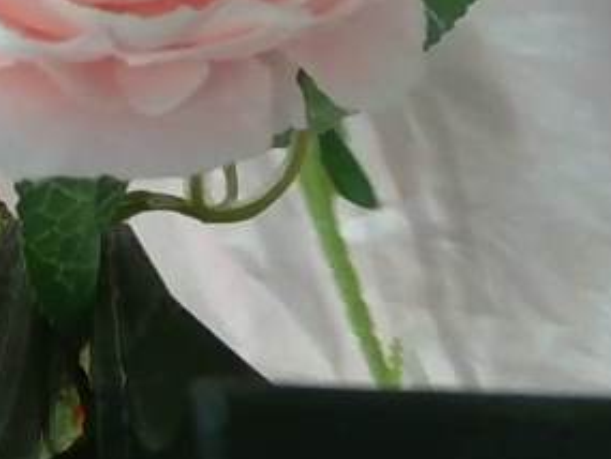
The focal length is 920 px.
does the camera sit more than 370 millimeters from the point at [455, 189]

No.

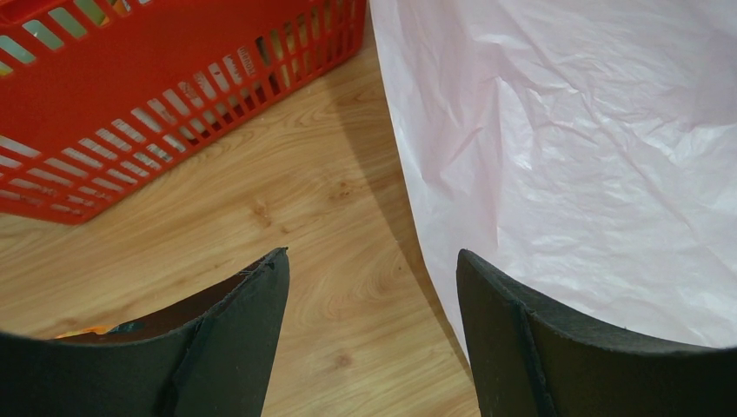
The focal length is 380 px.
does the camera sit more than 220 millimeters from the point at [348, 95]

Yes.

